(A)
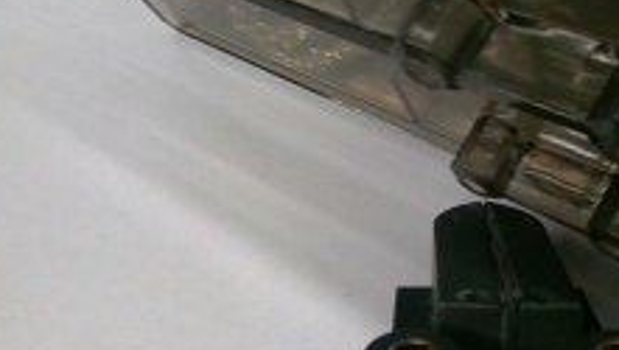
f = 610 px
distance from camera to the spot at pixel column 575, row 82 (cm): 6.3
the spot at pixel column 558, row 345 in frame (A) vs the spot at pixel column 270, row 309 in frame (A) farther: spot at pixel column 270, row 309 in frame (A)
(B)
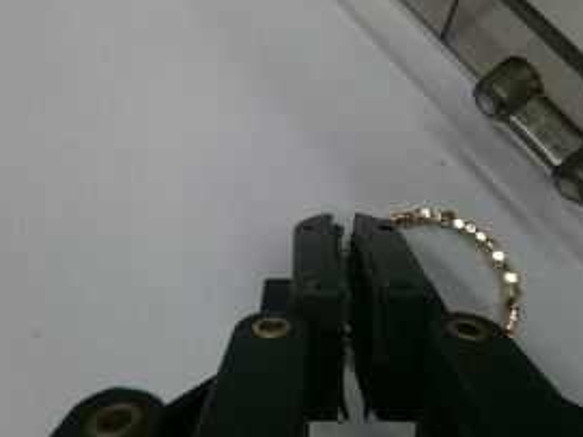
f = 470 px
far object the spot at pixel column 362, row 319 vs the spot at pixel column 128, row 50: spot at pixel column 128, row 50
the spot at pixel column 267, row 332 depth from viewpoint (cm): 6.6
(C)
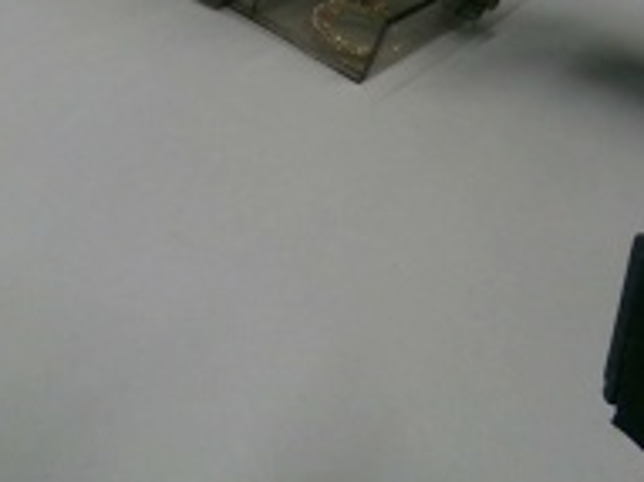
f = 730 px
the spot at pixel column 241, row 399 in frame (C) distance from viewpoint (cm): 18.4
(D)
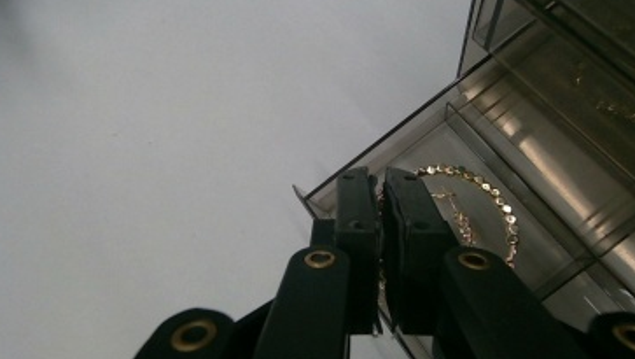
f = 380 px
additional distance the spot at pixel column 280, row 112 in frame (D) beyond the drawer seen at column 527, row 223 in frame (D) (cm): 4.1
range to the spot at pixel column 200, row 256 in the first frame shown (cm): 13.9
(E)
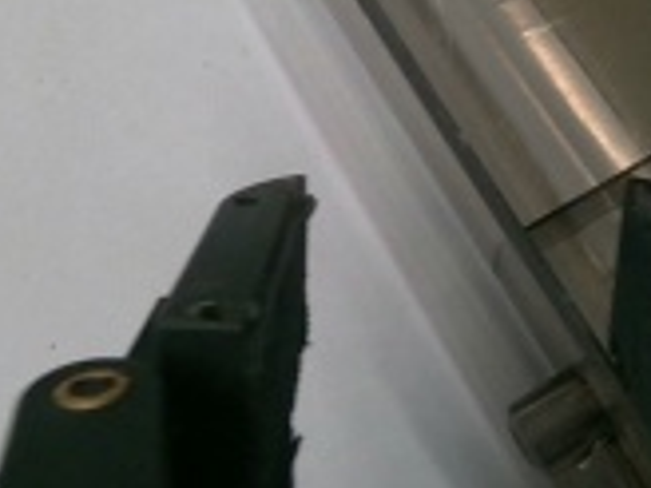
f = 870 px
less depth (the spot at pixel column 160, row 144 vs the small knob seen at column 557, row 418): small knob seen at column 557, row 418
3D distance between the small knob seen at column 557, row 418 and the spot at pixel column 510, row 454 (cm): 2.1
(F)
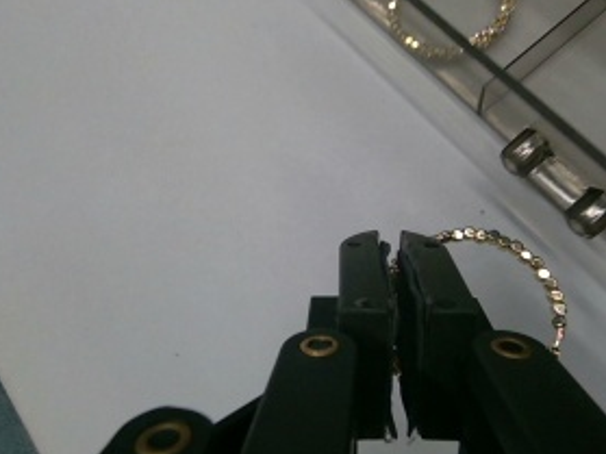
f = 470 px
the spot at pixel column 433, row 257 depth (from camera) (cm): 8.7
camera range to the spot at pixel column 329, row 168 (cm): 16.1
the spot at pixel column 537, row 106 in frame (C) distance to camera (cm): 36.3
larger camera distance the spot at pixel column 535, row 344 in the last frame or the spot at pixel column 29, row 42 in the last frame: spot at pixel column 29, row 42 in the last frame
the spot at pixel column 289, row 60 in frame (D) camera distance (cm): 18.8
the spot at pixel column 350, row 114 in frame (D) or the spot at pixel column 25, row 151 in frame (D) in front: spot at pixel column 350, row 114 in frame (D)
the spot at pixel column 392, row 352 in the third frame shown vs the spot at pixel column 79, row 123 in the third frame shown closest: spot at pixel column 392, row 352 in the third frame shown
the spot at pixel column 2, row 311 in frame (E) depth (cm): 14.6
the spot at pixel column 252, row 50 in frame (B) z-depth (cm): 12.6
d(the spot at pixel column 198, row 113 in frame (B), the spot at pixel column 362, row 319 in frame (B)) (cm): 7.2
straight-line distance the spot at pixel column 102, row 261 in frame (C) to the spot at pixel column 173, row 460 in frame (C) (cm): 6.4
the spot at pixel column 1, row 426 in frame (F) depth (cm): 25.9
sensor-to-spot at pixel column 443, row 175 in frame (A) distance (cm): 12.1
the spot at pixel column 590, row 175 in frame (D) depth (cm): 13.8
